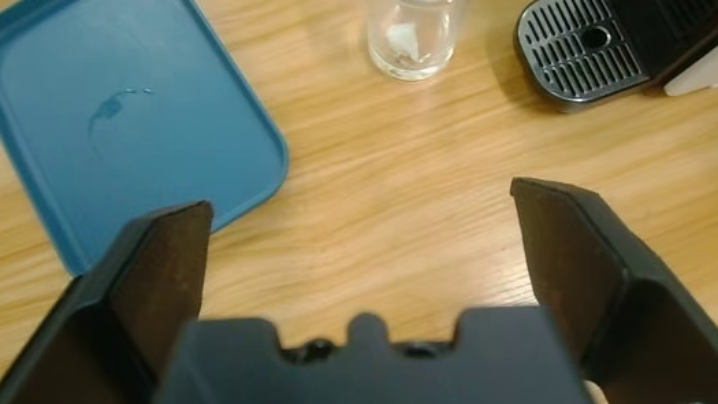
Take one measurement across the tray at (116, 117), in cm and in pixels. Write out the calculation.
Real size ≈ 17.2 cm
Opposite edges: (16, 173), (227, 53)
Size in the image = √((227 − 16)² + (173 − 53)²) = 243 px
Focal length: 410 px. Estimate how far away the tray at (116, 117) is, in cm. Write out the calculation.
Distance from the camera = focal length × real size ÷ size in the image = 410 × 17.2 ÷ 243 = 29.0 cm
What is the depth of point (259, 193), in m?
0.288
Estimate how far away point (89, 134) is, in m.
0.297
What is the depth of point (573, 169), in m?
0.291
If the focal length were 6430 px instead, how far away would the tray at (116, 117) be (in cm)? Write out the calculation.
Distance from the camera = focal length × real size ÷ size in the image = 6430 × 17.2 ÷ 243 = 455.1 cm
